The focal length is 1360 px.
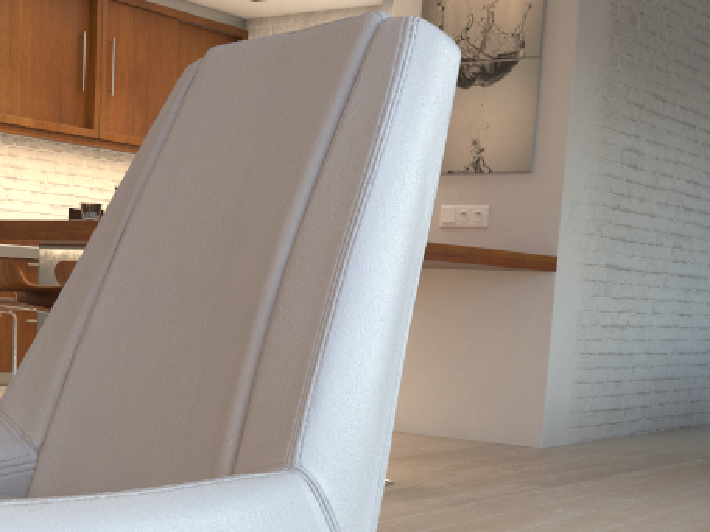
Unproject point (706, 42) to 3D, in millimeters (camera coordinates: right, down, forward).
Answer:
(1929, -1197, 8159)

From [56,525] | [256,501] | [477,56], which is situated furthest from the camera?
[477,56]

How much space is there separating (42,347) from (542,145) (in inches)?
205

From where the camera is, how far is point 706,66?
818 cm

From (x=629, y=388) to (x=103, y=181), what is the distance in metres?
4.66

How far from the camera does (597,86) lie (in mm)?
6959

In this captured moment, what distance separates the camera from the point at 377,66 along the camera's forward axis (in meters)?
1.54

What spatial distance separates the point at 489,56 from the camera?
22.7ft

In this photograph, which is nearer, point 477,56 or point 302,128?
point 302,128

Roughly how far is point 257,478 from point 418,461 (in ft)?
15.3

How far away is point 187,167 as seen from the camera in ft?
5.66

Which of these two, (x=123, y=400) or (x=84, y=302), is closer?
(x=123, y=400)

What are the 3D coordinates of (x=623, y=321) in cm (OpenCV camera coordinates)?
(141, 31, 744)

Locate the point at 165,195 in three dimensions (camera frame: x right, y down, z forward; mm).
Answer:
(-237, -88, 1731)

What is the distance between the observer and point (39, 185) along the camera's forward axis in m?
9.91

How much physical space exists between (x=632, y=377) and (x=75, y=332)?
6.17m

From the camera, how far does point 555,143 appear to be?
6.75 metres

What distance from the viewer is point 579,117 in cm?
682

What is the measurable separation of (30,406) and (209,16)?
9347 mm

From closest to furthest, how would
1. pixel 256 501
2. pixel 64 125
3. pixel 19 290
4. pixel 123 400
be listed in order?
pixel 256 501 → pixel 123 400 → pixel 19 290 → pixel 64 125

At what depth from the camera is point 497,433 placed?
6.81 m

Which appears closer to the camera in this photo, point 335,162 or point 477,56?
point 335,162

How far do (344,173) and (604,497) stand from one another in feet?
12.5
